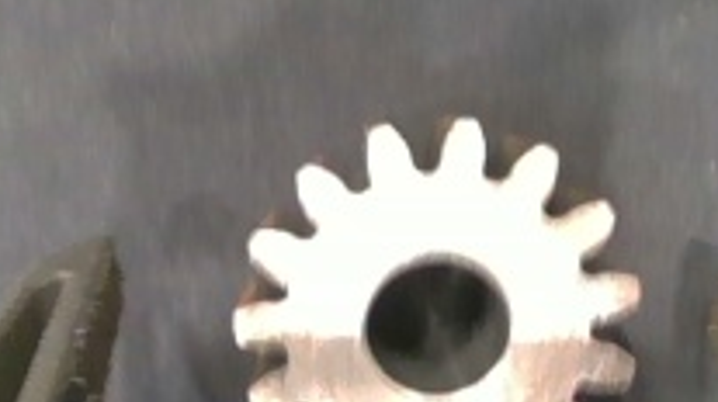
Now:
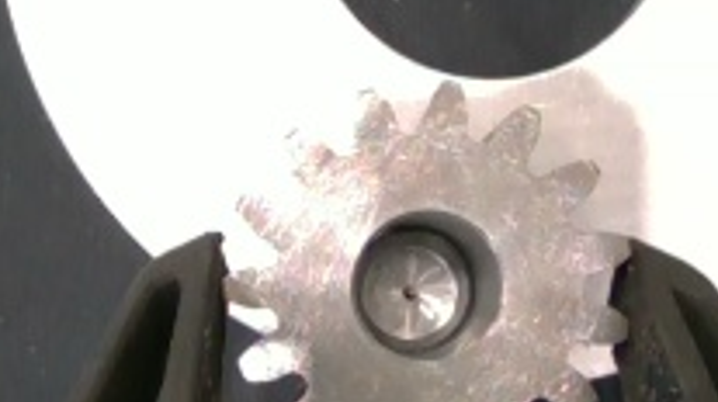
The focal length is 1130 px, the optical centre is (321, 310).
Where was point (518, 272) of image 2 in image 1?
moved
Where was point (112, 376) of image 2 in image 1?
on the gripper
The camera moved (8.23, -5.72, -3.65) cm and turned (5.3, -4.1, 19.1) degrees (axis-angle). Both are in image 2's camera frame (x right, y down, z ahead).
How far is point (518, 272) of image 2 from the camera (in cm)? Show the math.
In image 1: it moved, so can't triangulate
Estimated depth ≈ 11.7 cm
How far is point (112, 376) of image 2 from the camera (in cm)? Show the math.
In image 1: it moves with the camera, so can't triangulate
Estimated depth ≈ 9.7 cm
